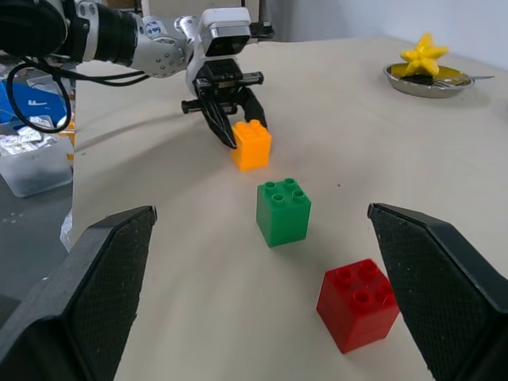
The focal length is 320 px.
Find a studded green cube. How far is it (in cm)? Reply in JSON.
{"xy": [282, 210], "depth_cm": 22.5}
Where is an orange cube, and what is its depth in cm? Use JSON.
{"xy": [251, 155], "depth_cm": 31.8}
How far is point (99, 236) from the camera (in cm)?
7.3
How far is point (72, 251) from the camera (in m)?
0.068
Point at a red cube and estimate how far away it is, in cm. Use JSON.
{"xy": [357, 307], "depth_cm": 16.2}
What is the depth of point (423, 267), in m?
0.074
